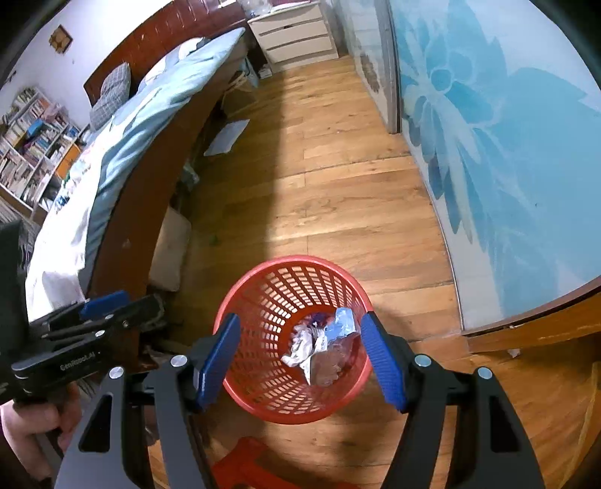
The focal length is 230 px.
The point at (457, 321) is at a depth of 18.5 in.
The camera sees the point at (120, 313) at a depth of 5.1 in.
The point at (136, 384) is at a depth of 2.4 in.
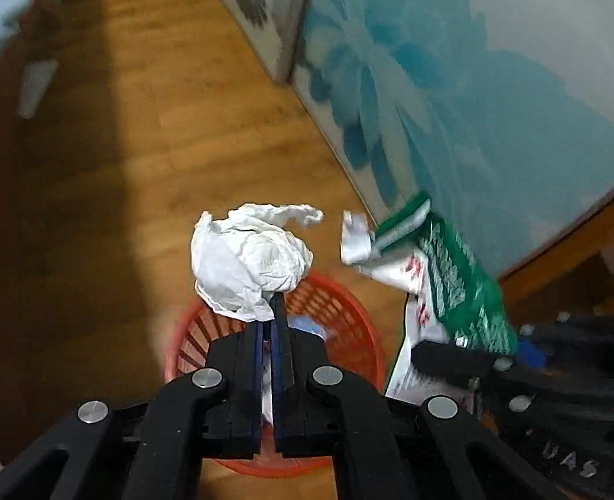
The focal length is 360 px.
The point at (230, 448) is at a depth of 2.7 in.
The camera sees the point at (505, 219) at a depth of 19.7 in.
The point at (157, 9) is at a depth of 41.8 in.
